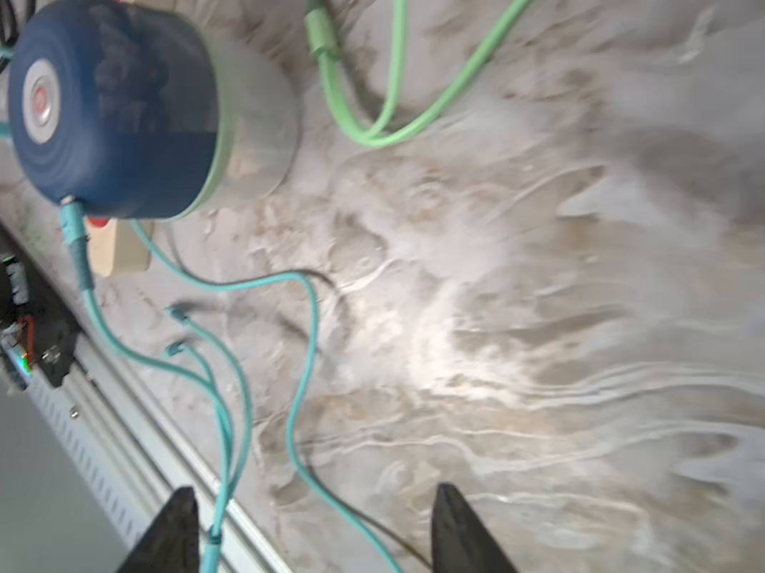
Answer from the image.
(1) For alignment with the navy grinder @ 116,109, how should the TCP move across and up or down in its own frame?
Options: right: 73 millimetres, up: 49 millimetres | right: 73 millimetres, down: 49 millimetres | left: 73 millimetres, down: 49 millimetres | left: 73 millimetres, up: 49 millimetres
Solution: left: 73 millimetres, up: 49 millimetres
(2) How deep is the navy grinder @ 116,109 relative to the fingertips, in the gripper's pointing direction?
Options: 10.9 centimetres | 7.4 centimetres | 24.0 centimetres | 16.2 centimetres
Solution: 10.9 centimetres
